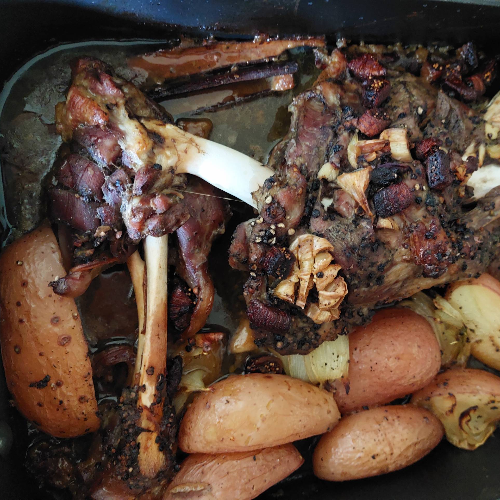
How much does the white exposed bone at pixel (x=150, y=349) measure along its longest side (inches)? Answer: The maximum extent of the white exposed bone at pixel (x=150, y=349) is roughly 5.0 inches.
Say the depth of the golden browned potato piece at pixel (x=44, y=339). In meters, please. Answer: The estimated depth of the golden browned potato piece at pixel (x=44, y=339) from the camera is 0.291 meters.
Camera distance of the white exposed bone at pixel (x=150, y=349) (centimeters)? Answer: Measured from the camera, the white exposed bone at pixel (x=150, y=349) is 30.2 centimeters away.
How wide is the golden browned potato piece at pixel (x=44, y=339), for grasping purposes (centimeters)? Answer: The span of the golden browned potato piece at pixel (x=44, y=339) from edge to edge is 4.2 centimeters.
